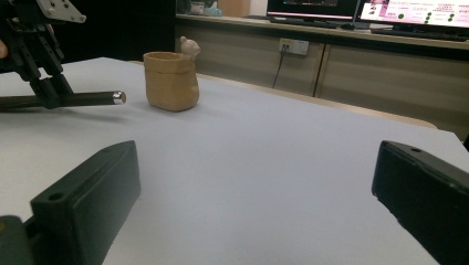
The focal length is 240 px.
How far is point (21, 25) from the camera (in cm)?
28.6
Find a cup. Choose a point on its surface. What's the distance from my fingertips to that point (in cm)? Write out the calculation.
Where the fingertips would meet: at (253, 150), depth ~ 11.2 cm
Cup: at (172, 84), depth ~ 34.8 cm
Ahead = object depth - fingertip depth = 34.8 - 11.2 = 23.6 cm
Right of the fingertips ~ -9.8 cm
Down from the fingertips ~ -7.9 cm
Distance = sqrt(ahead**2 + right**2 + down**2) = sqrt(23.6**2 + (-9.8)**2 + (-7.9)**2) = 26.7 cm
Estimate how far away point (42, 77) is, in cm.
46.9
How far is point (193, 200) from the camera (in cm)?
20.6
